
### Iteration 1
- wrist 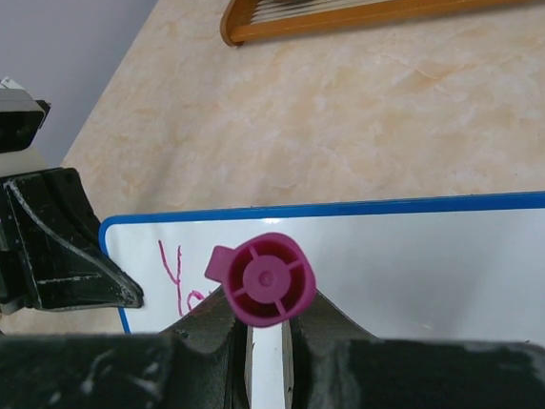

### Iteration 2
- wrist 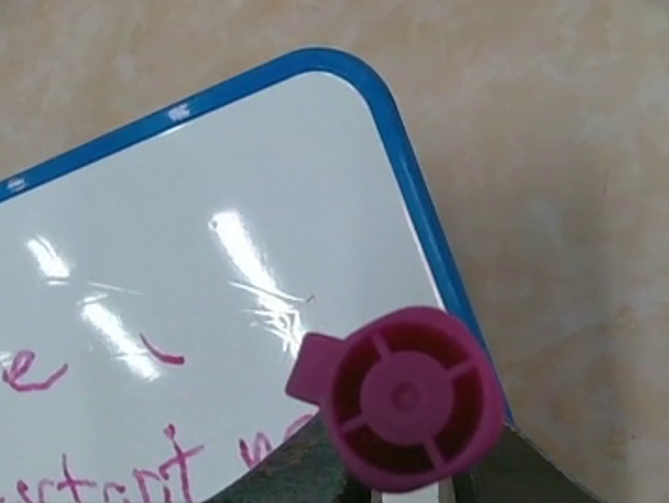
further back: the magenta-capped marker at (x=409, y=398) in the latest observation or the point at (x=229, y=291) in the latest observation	The point at (x=229, y=291) in the latest observation
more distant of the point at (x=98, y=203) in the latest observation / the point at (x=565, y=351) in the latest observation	The point at (x=565, y=351) in the latest observation

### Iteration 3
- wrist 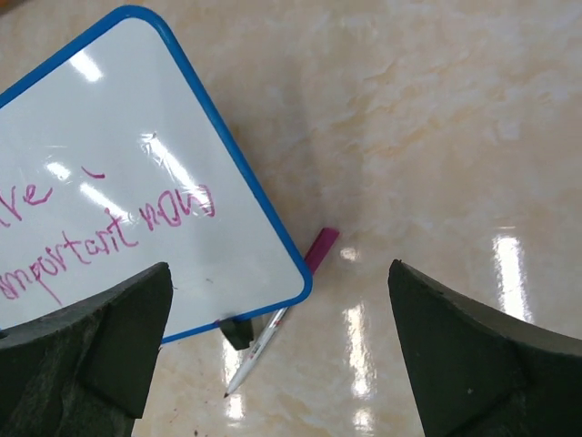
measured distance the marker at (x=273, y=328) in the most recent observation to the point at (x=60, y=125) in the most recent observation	21.2 cm
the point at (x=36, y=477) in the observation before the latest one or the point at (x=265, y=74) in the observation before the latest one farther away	The point at (x=36, y=477) in the observation before the latest one
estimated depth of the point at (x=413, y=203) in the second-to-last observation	18.8 cm
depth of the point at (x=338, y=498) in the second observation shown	8.2 cm
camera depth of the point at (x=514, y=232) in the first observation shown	15.0 cm
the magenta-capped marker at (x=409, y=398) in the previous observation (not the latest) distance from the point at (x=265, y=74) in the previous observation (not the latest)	14.1 cm
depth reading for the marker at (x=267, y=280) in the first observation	8.0 cm
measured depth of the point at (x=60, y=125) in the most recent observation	22.0 cm
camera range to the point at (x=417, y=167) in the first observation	32.7 cm
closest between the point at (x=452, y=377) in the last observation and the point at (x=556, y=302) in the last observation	The point at (x=452, y=377) in the last observation
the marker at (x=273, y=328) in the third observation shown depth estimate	29.8 cm
